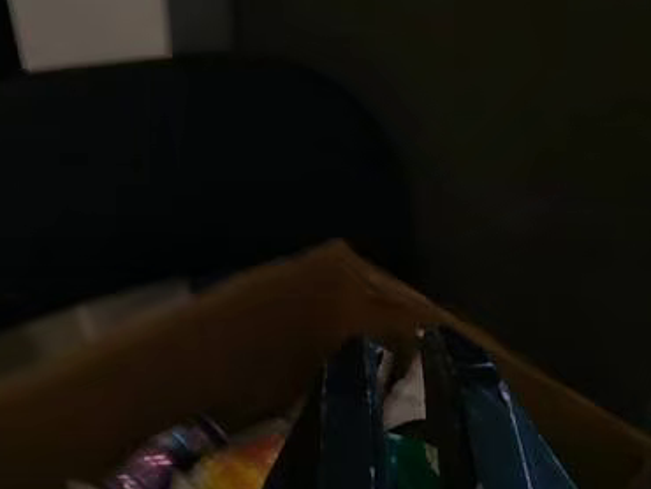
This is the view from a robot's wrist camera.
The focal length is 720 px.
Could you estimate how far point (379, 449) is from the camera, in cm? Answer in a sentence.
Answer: Point (379, 449) sits 7.8 cm from the camera.
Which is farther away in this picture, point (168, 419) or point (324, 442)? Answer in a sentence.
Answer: Of point (168, 419) and point (324, 442), the one with the larger depth is point (168, 419).
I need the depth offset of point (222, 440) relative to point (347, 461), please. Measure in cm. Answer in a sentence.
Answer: The camera's distance to point (222, 440) is greater than its distance to point (347, 461) by 44.5 cm.
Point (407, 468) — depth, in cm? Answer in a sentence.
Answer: By my estimate, point (407, 468) is 9.0 cm from the camera.
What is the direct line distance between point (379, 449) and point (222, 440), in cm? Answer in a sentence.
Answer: The straight-line distance between point (379, 449) and point (222, 440) is 46.6 cm.
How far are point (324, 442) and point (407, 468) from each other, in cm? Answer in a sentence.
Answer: From point (324, 442) to point (407, 468) it is 1.7 cm.
